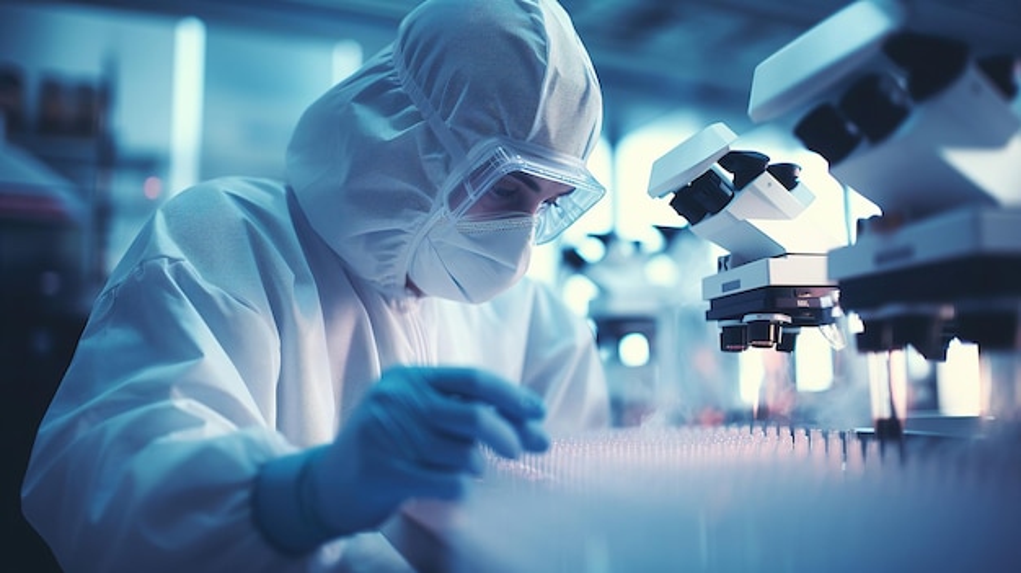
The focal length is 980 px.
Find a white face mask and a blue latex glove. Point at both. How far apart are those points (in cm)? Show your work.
White face mask: pixel (472, 258), depth: about 94.9 cm
Blue latex glove: pixel (395, 453), depth: about 64.4 cm
Gap in the image plane: about 14.1 cm
Depth gap = 94.9 - 64.4 = 30.5 cm
Distance = sqrt(gap in the image plane^2 + depth gap^2) = sqrt(14.1^2 + 30.5^2) = 33.6 cm
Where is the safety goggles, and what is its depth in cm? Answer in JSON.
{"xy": [521, 186], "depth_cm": 92.4}
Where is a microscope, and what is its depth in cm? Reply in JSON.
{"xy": [751, 239], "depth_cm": 81.1}
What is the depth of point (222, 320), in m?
0.80
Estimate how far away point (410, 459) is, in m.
0.65
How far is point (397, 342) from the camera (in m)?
1.01
